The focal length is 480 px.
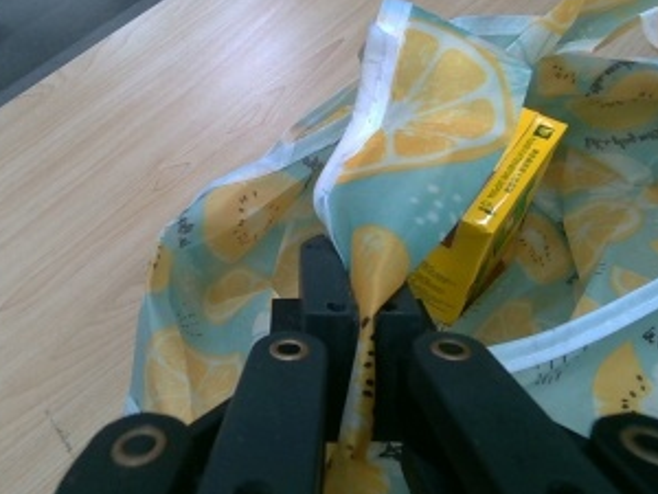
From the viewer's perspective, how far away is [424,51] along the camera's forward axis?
10.9 cm

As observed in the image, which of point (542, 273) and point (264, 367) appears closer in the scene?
point (264, 367)

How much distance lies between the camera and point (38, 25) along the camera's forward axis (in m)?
1.450

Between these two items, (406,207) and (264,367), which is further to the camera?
(406,207)

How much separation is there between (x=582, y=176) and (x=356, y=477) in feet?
0.646

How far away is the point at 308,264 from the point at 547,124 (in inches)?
5.49

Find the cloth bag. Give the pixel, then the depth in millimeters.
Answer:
(398, 192), 96 millimeters

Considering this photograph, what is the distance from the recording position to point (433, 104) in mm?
106

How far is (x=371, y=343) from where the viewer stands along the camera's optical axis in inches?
3.37

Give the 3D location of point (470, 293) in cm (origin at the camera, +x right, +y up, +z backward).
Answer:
(6.2, -2.0, -21.7)

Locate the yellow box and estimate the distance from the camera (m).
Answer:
(492,220), 0.171 m

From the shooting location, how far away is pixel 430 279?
8.34 inches

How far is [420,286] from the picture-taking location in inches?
8.70

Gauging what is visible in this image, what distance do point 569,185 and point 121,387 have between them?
0.252 metres

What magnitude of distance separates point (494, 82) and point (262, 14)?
1.227 ft

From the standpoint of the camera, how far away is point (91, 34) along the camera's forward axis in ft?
4.600

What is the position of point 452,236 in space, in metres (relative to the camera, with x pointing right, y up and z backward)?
(0.046, 0.004, -0.181)

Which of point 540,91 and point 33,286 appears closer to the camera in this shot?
point 540,91

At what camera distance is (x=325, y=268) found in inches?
3.75
